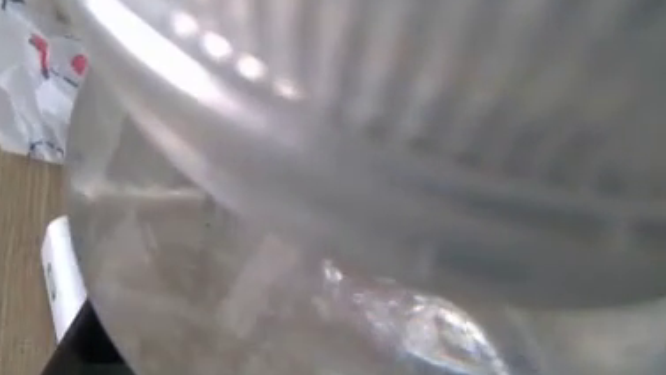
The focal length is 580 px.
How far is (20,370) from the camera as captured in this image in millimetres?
274

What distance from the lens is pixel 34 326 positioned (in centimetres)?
28.4

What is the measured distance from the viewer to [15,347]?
27.7 cm

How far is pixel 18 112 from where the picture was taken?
11.93 inches

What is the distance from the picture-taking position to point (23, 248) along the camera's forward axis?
297 mm

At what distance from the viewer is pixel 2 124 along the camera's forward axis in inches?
12.02
